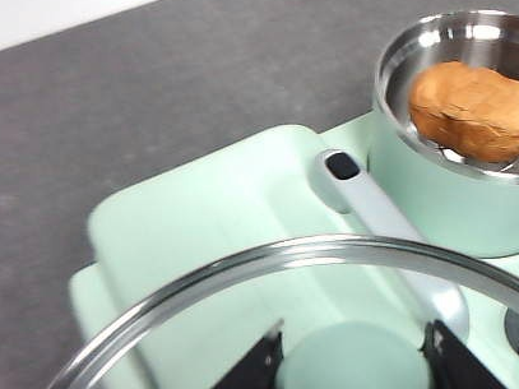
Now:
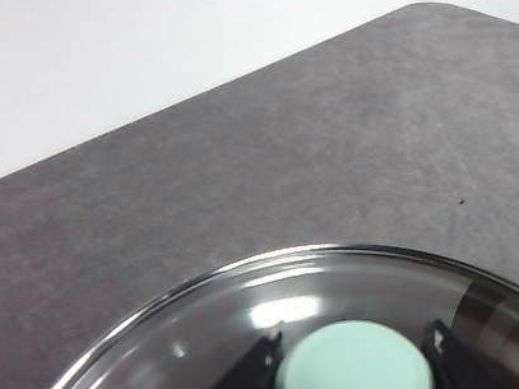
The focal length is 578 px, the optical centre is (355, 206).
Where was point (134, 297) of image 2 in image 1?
[366, 44]
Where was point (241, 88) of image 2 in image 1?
out of view
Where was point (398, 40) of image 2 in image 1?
out of view
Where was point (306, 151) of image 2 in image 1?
out of view
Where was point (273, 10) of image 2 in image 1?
out of view
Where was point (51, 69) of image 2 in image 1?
out of view
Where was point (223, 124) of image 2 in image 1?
out of view
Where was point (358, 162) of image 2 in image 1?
out of view
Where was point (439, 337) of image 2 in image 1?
on the gripper
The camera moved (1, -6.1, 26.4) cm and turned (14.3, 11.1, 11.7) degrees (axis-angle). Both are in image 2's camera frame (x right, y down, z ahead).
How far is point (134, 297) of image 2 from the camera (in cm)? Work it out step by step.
Match in image 1: (366, 44)
Lens distortion: small
Without the rotation = (366, 44) rotated by (-14.3, -11.1, -11.7) degrees = (237, 203)
Shift in x = 237 - 134 = 103 px
Pixels from centre = 237 - 355 = -118 px
Depth = (focal length × move right - pixels from centre × move ahead) / shift = (578 × 1 - (-118) × 26.4) / 103 = (578 - (-3115.2)) / 103 = 3693.2 / 103 = 35.9 cm
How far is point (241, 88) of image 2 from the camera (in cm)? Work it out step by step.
Match in image 1: out of view, so can't triangulate
Depth ≈ 59.2 cm
